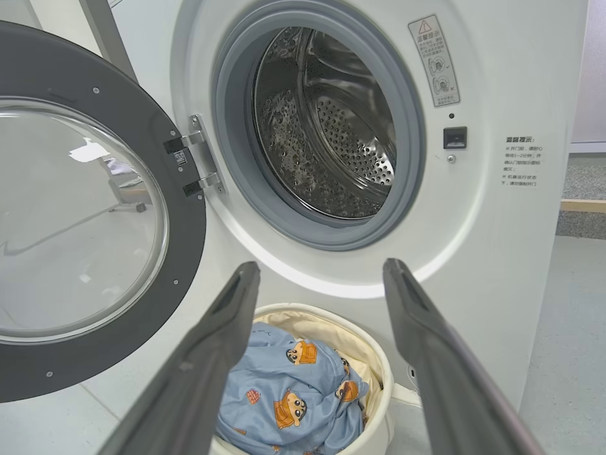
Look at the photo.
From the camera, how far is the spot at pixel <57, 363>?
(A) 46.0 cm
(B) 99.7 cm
A
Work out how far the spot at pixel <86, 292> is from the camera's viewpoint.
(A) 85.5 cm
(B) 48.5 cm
B
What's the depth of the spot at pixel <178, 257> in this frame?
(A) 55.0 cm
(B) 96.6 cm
A
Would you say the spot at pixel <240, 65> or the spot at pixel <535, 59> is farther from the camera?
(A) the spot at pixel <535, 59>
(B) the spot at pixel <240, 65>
B
